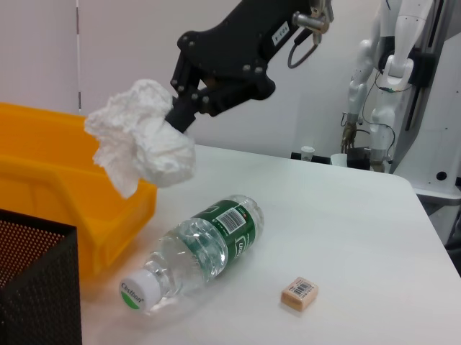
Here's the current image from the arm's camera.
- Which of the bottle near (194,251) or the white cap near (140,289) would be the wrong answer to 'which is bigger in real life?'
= the white cap
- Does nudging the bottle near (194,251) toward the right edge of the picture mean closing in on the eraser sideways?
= yes
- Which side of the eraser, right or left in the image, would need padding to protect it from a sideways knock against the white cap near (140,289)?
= left
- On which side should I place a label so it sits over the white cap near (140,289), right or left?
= left
